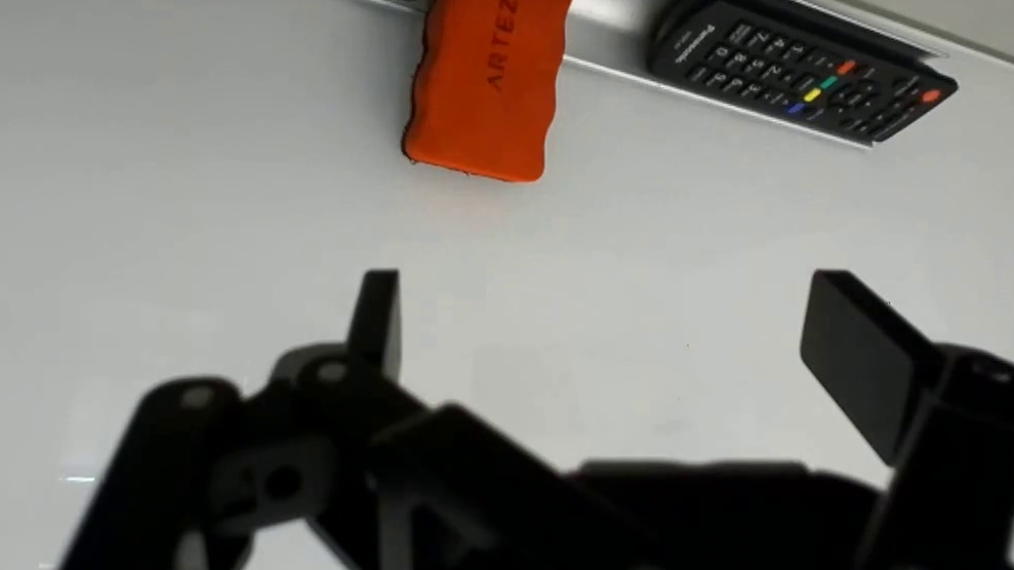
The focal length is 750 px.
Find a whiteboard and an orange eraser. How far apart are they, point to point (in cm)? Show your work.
Whiteboard: at (104, 200), depth ≈ 28.4 cm
Orange eraser: at (495, 34), depth ≈ 29.2 cm
Difference in the image plane ≈ 16.2 cm
Depth difference = 29.2 - 28.4 = 0.8 cm
Total distance = sqrt(difference in the image plane^2 + depth difference^2) = sqrt(16.2^2 + 0.8^2) = 16.2 cm
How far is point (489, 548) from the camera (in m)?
0.079
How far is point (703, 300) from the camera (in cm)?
38.3
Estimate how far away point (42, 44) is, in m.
0.281
